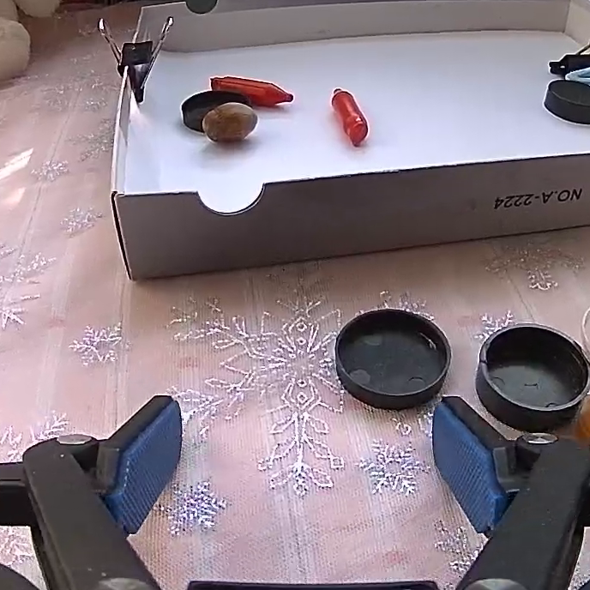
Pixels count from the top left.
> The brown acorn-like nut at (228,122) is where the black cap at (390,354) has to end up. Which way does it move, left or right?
left
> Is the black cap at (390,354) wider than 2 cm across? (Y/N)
Y
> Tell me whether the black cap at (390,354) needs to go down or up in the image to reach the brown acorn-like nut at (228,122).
up
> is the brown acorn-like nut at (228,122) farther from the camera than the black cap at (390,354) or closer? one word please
farther
